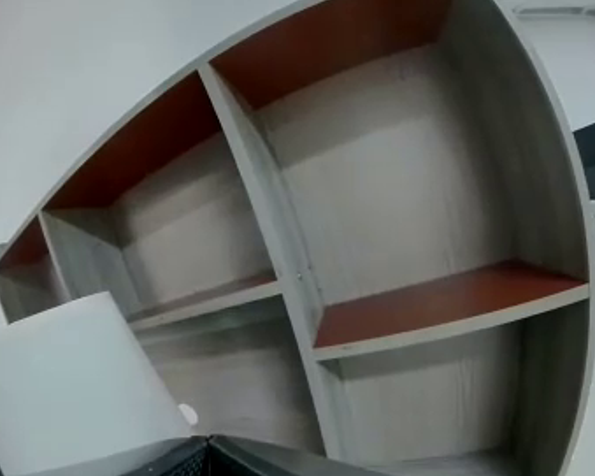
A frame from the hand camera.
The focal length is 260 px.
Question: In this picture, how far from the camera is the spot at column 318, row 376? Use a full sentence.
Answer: Looking through the camera, the spot at column 318, row 376 is about 22.6 centimetres away.

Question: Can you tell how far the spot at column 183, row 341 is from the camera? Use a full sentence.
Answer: Seen from the camera, the spot at column 183, row 341 lies at a depth of 39.5 centimetres.

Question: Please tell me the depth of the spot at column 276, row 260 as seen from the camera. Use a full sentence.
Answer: The spot at column 276, row 260 is at a depth of 22.8 centimetres.

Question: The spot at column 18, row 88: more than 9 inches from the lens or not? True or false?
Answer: True.

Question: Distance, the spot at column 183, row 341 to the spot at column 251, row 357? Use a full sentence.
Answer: The actual distance between the spot at column 183, row 341 and the spot at column 251, row 357 is close to 12.7 centimetres.

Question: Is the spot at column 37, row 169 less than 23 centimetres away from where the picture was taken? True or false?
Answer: False.

